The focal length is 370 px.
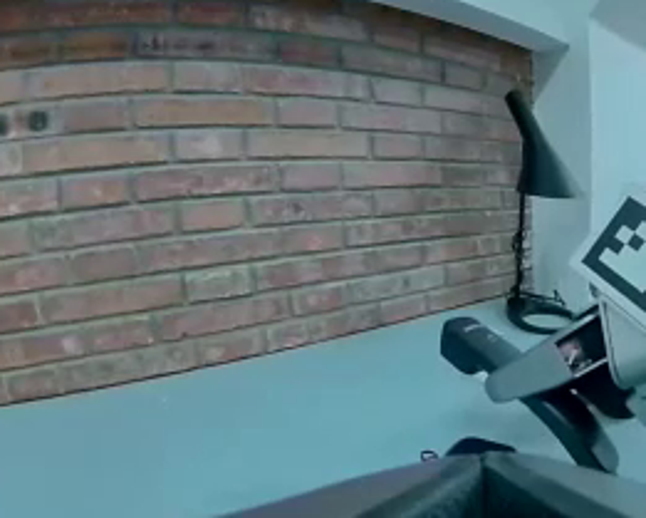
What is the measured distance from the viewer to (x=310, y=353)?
0.73m

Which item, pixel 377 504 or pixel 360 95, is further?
pixel 360 95

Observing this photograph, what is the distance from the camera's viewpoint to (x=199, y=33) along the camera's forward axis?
642 mm

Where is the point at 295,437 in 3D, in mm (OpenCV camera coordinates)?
(-44, 222, 469)

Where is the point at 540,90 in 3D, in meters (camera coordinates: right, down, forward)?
(0.547, -0.471, 0.835)

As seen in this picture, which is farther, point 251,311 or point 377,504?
point 251,311

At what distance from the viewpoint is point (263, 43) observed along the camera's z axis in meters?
0.67

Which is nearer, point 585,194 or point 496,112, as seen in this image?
point 585,194

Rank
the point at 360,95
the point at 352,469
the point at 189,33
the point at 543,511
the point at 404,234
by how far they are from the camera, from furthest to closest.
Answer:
the point at 404,234 → the point at 360,95 → the point at 189,33 → the point at 352,469 → the point at 543,511

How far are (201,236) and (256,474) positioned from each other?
0.41m

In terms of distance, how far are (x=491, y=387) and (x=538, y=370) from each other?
0.151 feet

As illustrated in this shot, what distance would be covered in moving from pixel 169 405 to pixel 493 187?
0.82m

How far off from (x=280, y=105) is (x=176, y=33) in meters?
0.22

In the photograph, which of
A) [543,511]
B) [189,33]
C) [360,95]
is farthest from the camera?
[360,95]

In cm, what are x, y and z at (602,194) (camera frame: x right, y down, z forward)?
(66.9, -17.1, 73.6)

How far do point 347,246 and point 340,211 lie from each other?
71 millimetres

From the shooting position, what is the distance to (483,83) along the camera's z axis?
81.0 centimetres

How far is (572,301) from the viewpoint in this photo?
2.647ft

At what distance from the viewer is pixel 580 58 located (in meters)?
0.70

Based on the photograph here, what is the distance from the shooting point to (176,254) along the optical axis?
0.68 metres

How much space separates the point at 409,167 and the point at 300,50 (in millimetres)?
318

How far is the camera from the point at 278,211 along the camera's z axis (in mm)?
724

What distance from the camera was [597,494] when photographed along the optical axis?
6.0 cm
